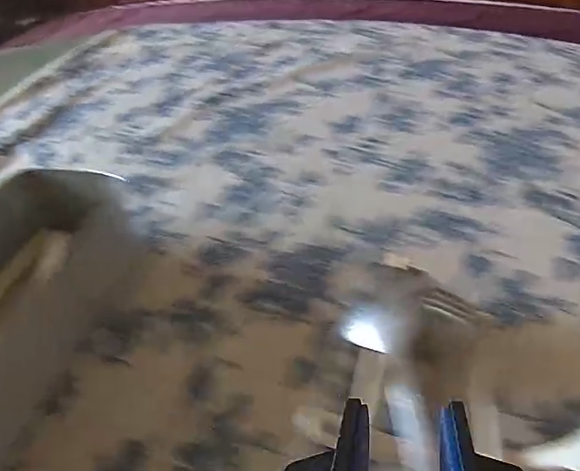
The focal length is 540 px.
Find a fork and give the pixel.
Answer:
[449,300]

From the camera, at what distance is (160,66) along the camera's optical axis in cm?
62.0

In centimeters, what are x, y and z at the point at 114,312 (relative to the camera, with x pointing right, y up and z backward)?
(-10.4, -4.2, -30.0)

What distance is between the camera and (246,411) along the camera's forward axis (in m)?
0.235

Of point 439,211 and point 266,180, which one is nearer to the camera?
point 439,211

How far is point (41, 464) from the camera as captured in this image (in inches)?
8.94

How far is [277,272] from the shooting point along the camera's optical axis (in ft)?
0.996

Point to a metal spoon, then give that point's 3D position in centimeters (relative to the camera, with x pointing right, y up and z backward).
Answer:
[372,326], at (3.6, -4.0, -23.4)

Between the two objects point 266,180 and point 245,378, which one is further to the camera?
point 266,180

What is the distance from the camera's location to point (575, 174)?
0.337 m

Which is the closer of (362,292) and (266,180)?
(362,292)

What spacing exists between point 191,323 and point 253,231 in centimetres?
7.9

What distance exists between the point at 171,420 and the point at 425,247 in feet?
0.553

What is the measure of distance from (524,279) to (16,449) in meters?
0.284

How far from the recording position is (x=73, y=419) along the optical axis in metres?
0.246

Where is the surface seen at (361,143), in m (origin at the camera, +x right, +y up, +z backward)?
(0.053, 0.070, -0.402)

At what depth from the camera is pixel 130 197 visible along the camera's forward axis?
394 mm

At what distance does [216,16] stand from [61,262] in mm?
1077

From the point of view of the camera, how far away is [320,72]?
20.69 inches
